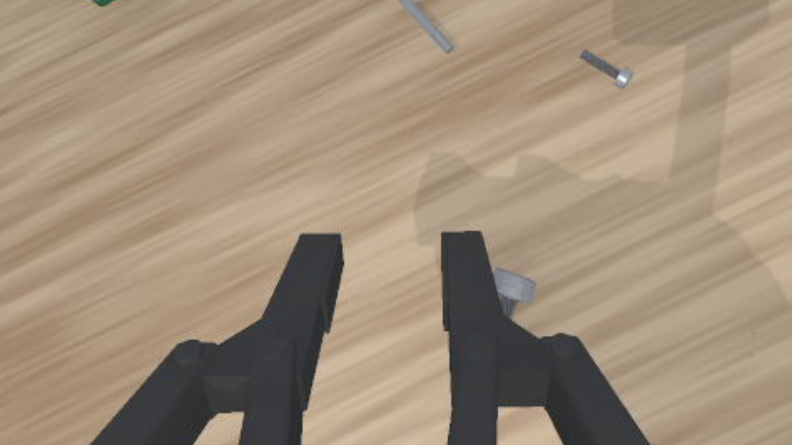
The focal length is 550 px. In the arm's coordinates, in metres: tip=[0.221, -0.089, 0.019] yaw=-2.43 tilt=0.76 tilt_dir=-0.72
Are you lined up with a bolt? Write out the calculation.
Bolt: at (609, 69)
Going straight down, the gripper lands at: (431, 267)
Gap right in the image: about 0.070 m
Gap up in the image: about 0.072 m
Image right, in the arm's axes = (cos(yaw), sin(yaw)) = (cos(-2.43), sin(-2.43)) = (-0.757, -0.653)
Image up, in the arm's axes = (-sin(yaw), cos(yaw)) = (0.653, -0.757)
Move = gap right * image right + gap up * image up = 0.070 * (-0.757, -0.653) + 0.072 * (0.653, -0.757) = (-0.006, -0.100) m
Target = tip + move = (0.221, -0.089) + (-0.006, -0.100) = (0.215, -0.189) m
Distance to move = sqrt((-0.006)^2 + (-0.100)^2) = 0.100 m
Lined up (within 0.02 m)? 0.100 >= 0.02, so no
